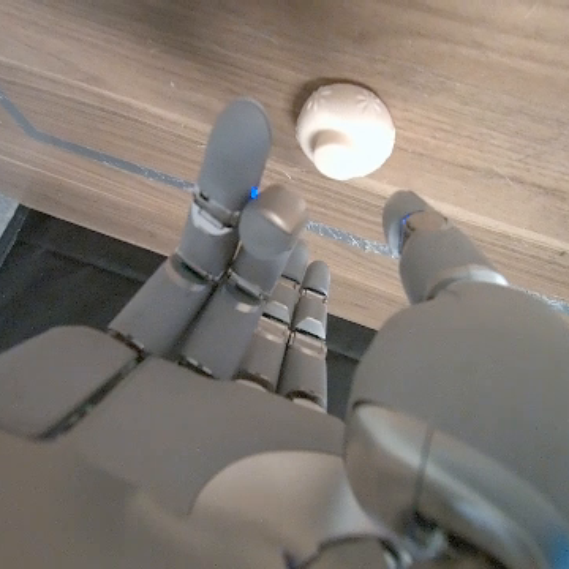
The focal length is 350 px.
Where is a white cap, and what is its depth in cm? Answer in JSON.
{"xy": [345, 120], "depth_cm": 16.6}
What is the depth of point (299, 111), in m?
0.19
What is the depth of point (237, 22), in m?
0.16
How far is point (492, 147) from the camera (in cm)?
17.2
